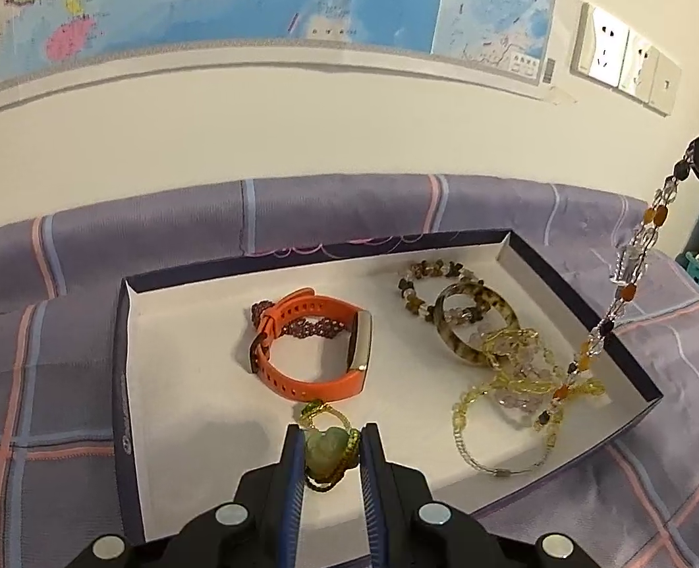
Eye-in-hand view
Is point [396, 56] at a shallower depth than point [45, 319]?
Answer: no
Is point [203, 246] at a shallower depth than point [263, 355]?
Answer: no
Is point [470, 402] at a shallower depth than point [339, 188]?
Answer: yes
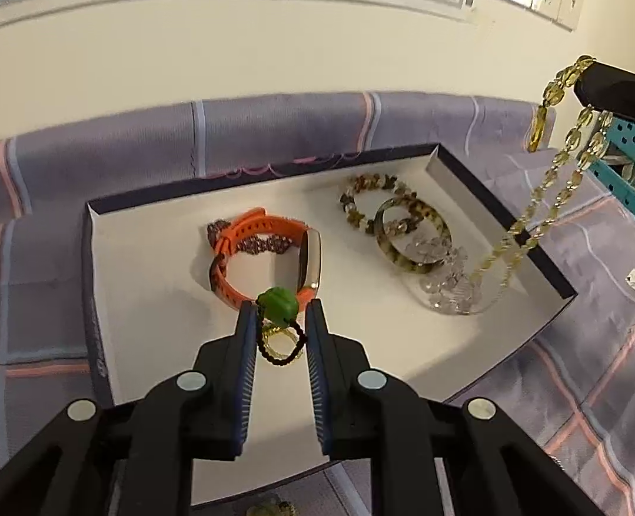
Is point [343, 358] at a shallower depth than point [179, 15]?
Answer: yes
Is point [429, 409] at a shallower depth than point [31, 19]?
Answer: yes
Is point [278, 132] at a shallower depth than point [522, 396]?
Answer: no
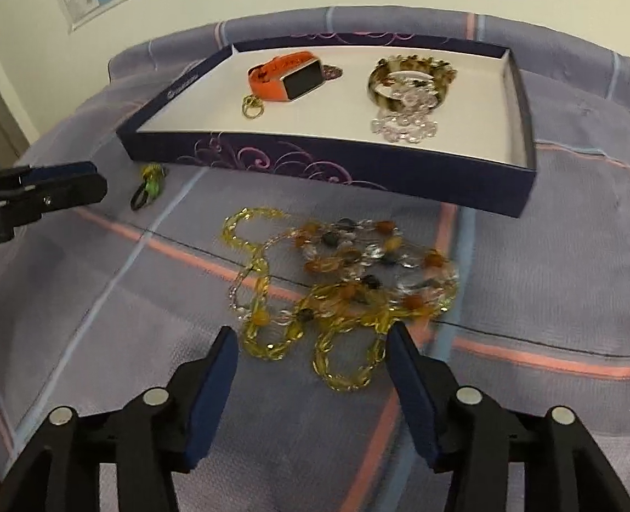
Is point [555, 94] at a shallower depth than point [177, 255]?
Answer: no
Is point [242, 40] at a shallower depth than point [69, 227]?
Answer: no
